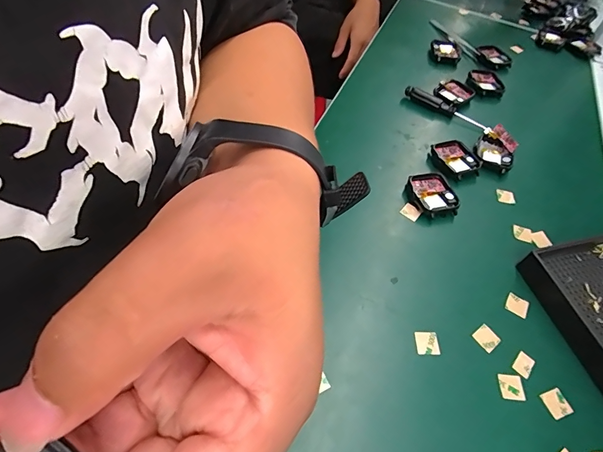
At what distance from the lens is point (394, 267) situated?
0.965 ft

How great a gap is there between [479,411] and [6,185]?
0.278 m

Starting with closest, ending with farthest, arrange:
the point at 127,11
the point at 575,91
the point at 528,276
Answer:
the point at 127,11, the point at 528,276, the point at 575,91

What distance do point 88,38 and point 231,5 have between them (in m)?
0.113

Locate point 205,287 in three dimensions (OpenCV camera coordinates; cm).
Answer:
(-2.4, 1.6, 9.8)

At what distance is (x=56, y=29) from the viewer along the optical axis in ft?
0.475

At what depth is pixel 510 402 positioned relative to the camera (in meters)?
0.243

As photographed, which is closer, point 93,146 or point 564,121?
point 93,146

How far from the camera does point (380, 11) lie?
2.609 ft

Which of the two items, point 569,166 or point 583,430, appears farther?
point 569,166

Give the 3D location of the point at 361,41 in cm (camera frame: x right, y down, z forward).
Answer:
(12.1, -37.3, 75.2)

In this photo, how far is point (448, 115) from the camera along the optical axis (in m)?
0.415

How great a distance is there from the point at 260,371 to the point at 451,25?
24.52 inches

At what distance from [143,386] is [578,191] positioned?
439 millimetres

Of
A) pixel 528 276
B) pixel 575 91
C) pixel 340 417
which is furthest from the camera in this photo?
pixel 575 91

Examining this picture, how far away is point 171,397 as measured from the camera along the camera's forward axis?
123mm

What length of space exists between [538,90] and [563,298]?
30.9 centimetres

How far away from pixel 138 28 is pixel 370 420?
0.242 meters

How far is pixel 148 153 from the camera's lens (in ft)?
0.667

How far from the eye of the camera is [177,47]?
194 mm

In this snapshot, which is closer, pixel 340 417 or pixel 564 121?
pixel 340 417

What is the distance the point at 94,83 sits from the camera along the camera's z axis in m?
0.165

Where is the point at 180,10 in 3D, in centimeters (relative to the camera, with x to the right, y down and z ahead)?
(-6.0, -10.8, 18.9)
